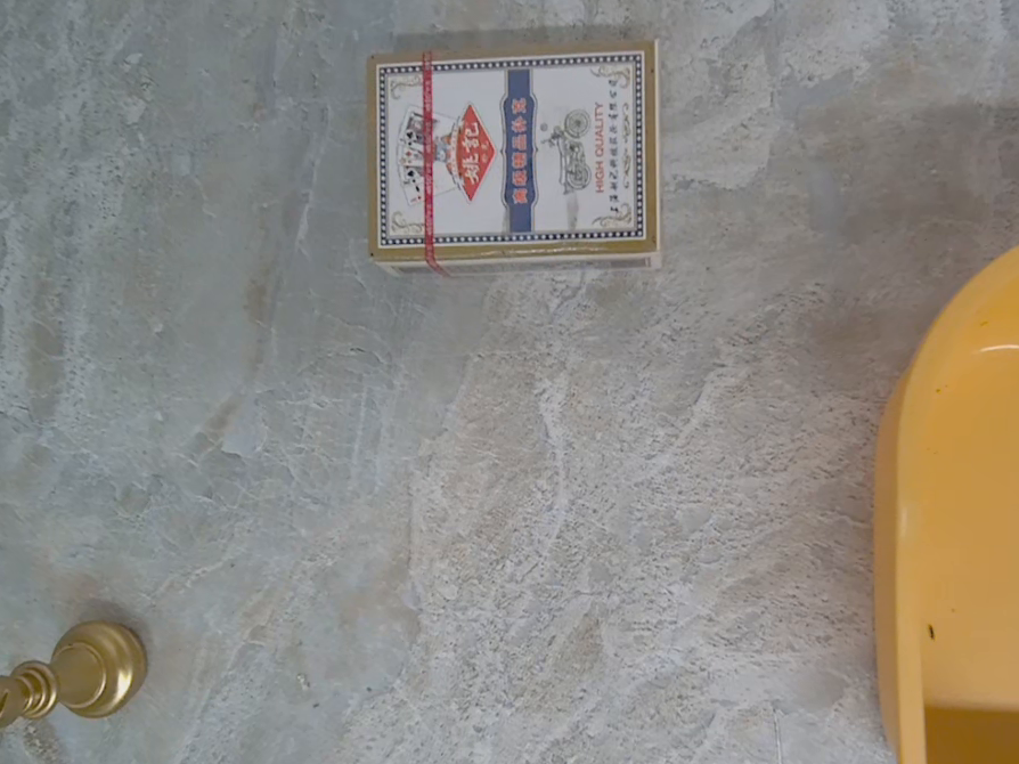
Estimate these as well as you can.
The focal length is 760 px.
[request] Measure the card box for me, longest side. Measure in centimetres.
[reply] approx. 8.5 cm
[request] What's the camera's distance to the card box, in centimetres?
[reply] approx. 22.5 cm
